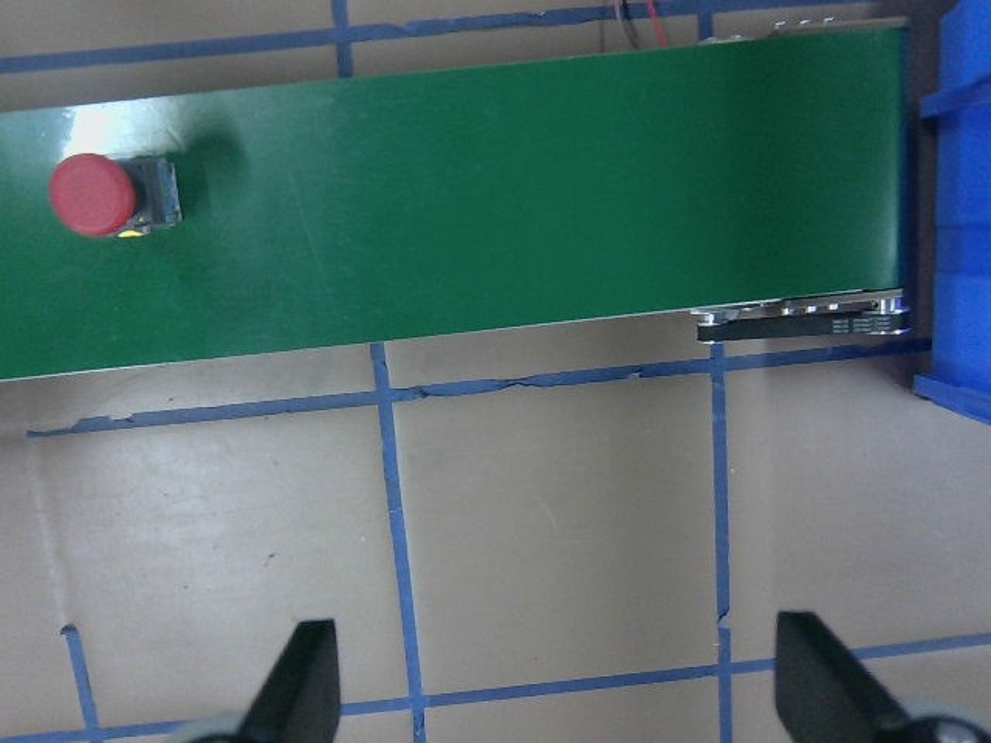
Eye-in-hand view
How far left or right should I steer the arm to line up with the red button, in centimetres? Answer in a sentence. The side-to-side move that centers the gripper on the red button is 21.8 centimetres to the left.
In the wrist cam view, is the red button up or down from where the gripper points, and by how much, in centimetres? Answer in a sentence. To bring the jaws onto the red button vertically in the wrist view, the gripper should travel 12.5 centimetres up.
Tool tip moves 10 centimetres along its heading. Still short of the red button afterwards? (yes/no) yes
